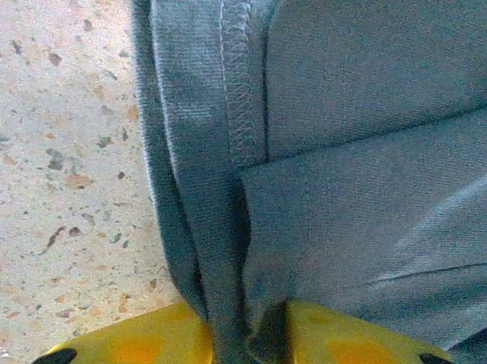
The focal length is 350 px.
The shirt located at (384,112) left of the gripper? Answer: No
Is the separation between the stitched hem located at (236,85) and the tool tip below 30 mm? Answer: No
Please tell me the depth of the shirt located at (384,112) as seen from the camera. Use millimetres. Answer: Around 93 mm.
